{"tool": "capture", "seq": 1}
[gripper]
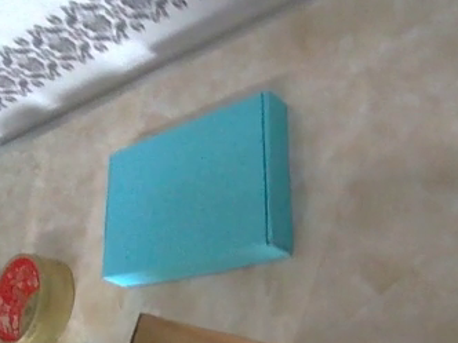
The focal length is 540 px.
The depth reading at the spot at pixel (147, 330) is 27.9 cm.
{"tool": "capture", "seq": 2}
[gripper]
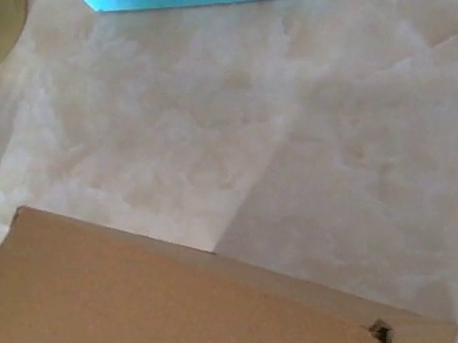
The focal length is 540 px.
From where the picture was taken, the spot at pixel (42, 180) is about 43.5 cm away.
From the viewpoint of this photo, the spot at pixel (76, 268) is 19.3 cm away.
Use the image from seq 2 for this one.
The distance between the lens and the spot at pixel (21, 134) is 46.1 cm.
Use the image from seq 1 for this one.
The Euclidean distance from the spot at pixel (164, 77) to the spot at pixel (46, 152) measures 21.5 cm.
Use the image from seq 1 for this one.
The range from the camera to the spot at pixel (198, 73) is 55.7 cm.
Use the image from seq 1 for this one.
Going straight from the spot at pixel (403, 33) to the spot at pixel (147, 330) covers 28.8 cm.
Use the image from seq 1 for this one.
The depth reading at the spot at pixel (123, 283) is 51.5 cm.
